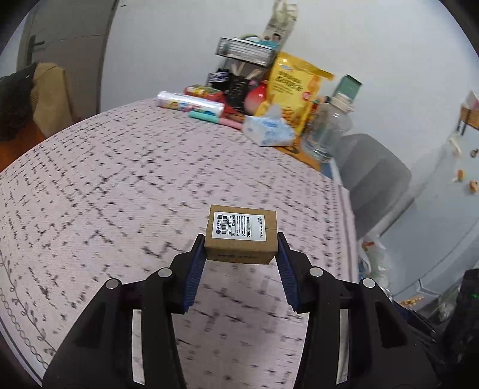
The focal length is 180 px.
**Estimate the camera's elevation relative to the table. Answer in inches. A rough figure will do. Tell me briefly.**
It's 8 inches up.

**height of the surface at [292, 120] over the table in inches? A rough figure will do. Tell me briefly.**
Its height is 2 inches.

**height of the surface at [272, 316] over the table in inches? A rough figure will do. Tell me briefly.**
Its height is 0 inches.

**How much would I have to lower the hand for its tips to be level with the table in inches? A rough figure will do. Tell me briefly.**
The drop is 3 inches.

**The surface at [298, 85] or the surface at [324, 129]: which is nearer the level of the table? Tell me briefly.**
The surface at [324, 129] is lower.

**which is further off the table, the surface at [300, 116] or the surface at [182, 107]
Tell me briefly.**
It's the surface at [300, 116].

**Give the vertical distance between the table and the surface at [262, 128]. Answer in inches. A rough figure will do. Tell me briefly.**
Its height is 2 inches.

